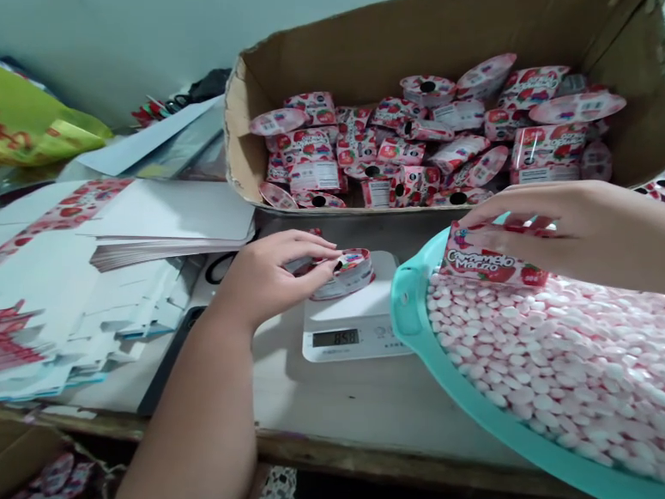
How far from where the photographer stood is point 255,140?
1.581 ft

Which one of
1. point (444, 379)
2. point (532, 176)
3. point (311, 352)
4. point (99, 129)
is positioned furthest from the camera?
point (99, 129)

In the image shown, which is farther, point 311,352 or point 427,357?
point 311,352

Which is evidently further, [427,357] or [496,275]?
[496,275]

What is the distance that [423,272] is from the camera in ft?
0.82

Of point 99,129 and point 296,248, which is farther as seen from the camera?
point 99,129

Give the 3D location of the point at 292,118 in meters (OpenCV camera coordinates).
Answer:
(-0.055, -0.252, 0.420)

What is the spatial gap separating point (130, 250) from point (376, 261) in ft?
1.11

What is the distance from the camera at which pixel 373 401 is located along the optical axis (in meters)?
0.26

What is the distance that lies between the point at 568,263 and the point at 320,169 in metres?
0.39

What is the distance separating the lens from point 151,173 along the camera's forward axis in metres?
0.53

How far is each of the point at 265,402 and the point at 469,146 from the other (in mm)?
485

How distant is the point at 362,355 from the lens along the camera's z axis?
282mm

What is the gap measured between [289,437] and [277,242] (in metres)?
0.25

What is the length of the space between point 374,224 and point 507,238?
0.31m

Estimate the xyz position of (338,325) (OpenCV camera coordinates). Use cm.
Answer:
(0.8, 12.1, 31.4)

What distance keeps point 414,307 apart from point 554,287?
0.13 meters

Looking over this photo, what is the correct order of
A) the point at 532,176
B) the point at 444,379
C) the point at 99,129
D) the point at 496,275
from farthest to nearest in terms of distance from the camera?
the point at 99,129, the point at 532,176, the point at 496,275, the point at 444,379

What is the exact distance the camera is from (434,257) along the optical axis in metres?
0.26

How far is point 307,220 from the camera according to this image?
51.9 cm

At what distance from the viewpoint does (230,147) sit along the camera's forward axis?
1.367 ft

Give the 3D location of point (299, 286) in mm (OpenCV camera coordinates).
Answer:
(-28, 44, 239)

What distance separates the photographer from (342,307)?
1.035 feet
